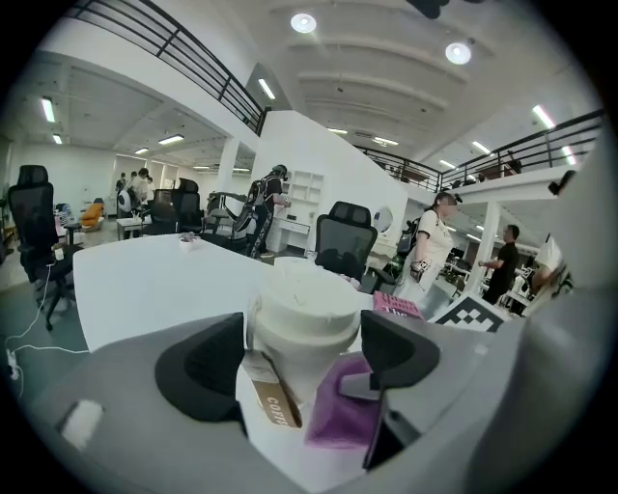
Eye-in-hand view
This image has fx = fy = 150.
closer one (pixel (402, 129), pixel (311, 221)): Pixel (311, 221)
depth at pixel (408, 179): 4.3 m
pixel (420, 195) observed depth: 4.0 m
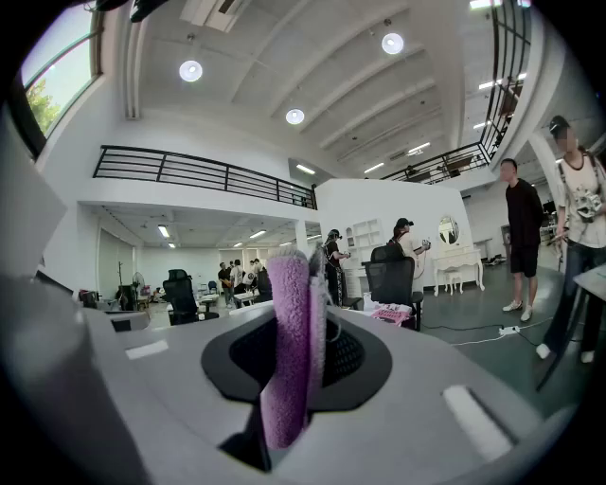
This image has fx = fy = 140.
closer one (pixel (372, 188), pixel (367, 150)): Pixel (372, 188)
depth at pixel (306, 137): 5.7 m
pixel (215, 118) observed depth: 3.2 m
